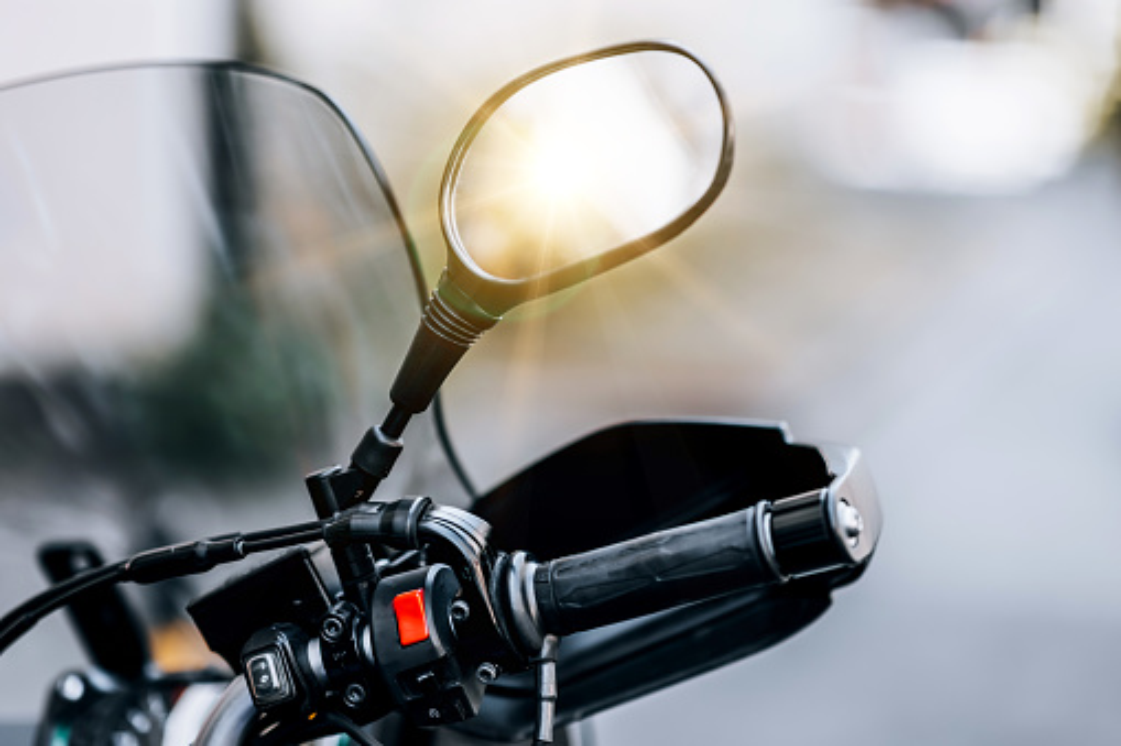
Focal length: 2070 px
Compute the norm of the vector from the point at [791, 546] to the mirror arm near [439, 346]. Give it in cm. ~20.7 cm
As seen in the photo, which lies farther from the camera: the rubber grip near [652, 573] or the mirror glass? The mirror glass
How much distance separates the camera from the mirror housing? Give it in cm. ~97.4 cm
What's the depth of the mirror arm in this frame? Give it in cm. ~99.5 cm
Which sits closer to the camera, the point at [813, 507] or the point at [397, 322], in this frame? The point at [813, 507]
Estimate the camera's range to the point at [371, 227]. Give it in cm. ~123.2 cm
Any idea how far the mirror glass near [586, 163] is from the mirror housing near [492, 293]? Give it in cm. ~17.9 cm
